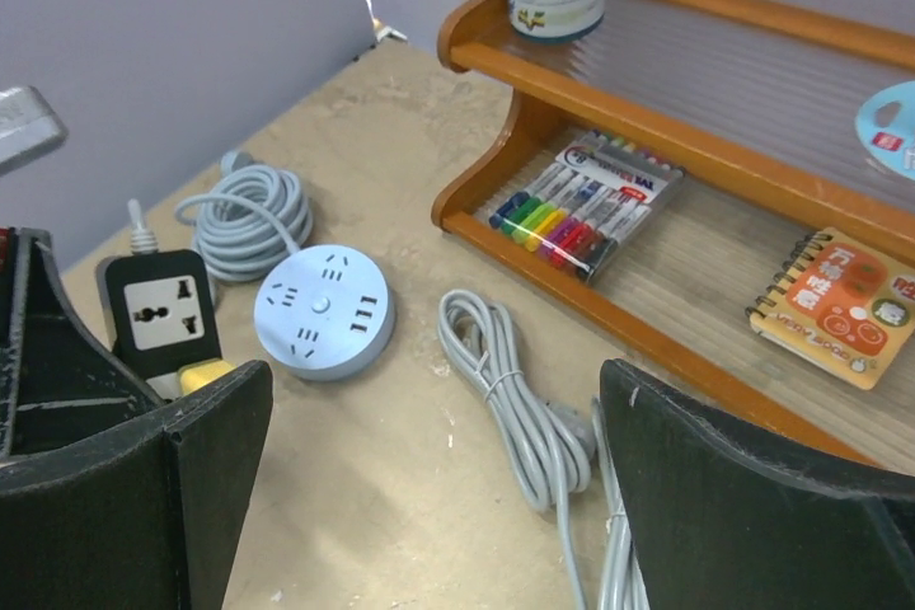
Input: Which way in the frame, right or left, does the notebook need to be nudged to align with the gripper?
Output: left
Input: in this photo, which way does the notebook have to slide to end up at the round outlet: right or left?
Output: left
